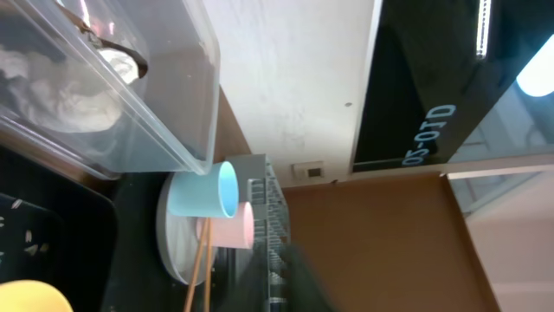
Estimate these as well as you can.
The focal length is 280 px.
Going 0.38 metres along the direction the fingers point: short of the pink cup located at column 231, row 230 still? True or false? Answer: false
Which way is the pink cup located at column 231, row 230 from the fingertips, left or right, and how far? Answer: left by 0.072 metres
